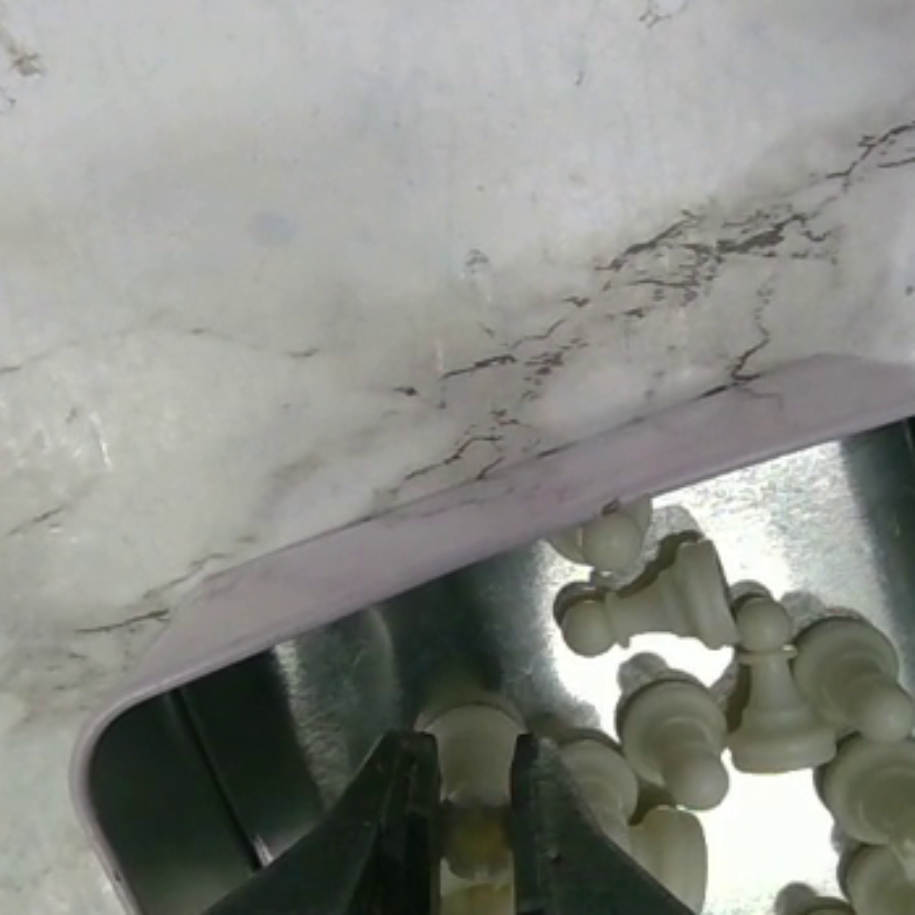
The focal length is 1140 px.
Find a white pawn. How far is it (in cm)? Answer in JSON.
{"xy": [777, 740], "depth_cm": 16.2}
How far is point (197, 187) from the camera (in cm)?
15.2
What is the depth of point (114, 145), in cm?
15.0
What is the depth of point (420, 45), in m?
0.150
